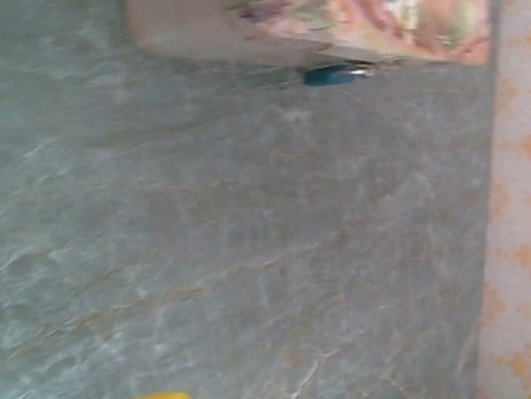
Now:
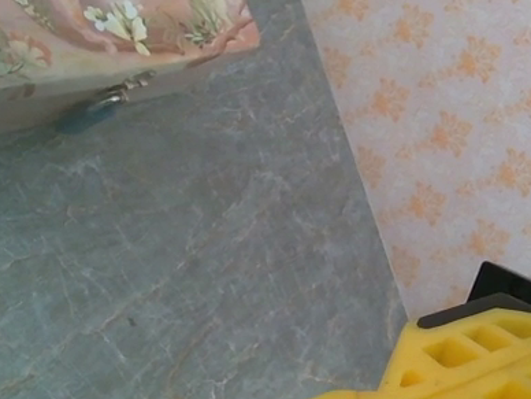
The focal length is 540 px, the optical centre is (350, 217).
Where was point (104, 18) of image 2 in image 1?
[392, 0]
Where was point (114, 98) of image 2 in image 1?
[360, 70]
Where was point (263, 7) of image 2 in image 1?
hidden
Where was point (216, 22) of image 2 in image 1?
[464, 32]
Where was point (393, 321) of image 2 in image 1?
[466, 355]
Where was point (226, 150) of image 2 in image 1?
[399, 142]
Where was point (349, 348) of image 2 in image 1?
[426, 365]
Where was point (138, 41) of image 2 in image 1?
[407, 30]
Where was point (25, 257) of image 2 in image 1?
[230, 181]
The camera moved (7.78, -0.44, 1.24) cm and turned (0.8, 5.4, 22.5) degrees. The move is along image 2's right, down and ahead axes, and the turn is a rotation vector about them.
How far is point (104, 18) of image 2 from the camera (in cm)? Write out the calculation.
Match in image 1: (392, 0)
Lens distortion: small
With the camera's turn undone = (392, 0) rotated by (-0.8, -5.4, -22.5) degrees = (258, 18)
Shift in x = 258 - 104 = 154 px
Pixels from centre = 258 - 350 = -92 px
Depth = (focal length * move right - pixels from centre * move ahead) / shift = (540 * 7.78 - (-92) * 1.24) / 154 = (4201.2 - (-114.08)) / 154 = 4315.28 / 154 = 28.0 cm
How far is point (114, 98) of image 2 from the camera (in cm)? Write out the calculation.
Match in image 1: (360, 70)
Lens distortion: small
With the camera's turn undone = (360, 70) rotated by (-0.8, -5.4, -22.5) degrees = (254, 94)
Shift in x = 254 - 114 = 140 px
Pixels from centre = 254 - 350 = -96 px
Depth = (focal length * move right - pixels from centre * move ahead) / shift = (540 * 7.78 - (-96) * 1.24) / 140 = (4201.2 - (-119.04)) / 140 = 4320.24 / 140 = 30.9 cm
